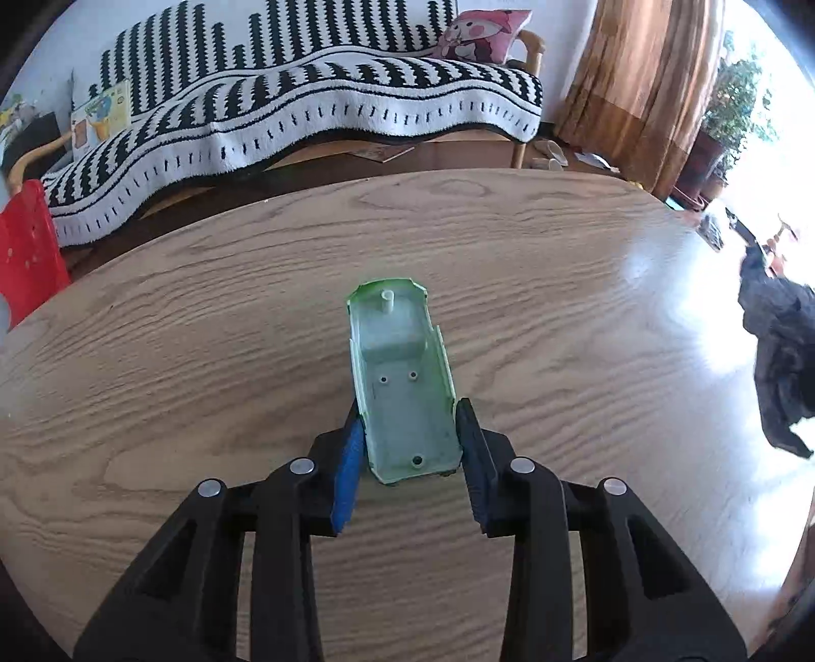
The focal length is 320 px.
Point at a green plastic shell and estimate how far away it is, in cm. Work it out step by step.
Pixel: (402, 377)
Edge pixels: (354, 387), (449, 370)
Apparent size = sqrt((449 - 354)^2 + (387 - 370)^2) = 97 px
Physical size: about 3.6 cm
Depth = focal length * physical size / apparent size = 320 * 3.6 / 97 = 11.9 cm
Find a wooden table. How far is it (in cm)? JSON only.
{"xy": [203, 356], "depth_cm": 14.3}
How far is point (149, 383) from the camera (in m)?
0.129
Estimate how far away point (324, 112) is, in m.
0.557
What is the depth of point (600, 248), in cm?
21.7
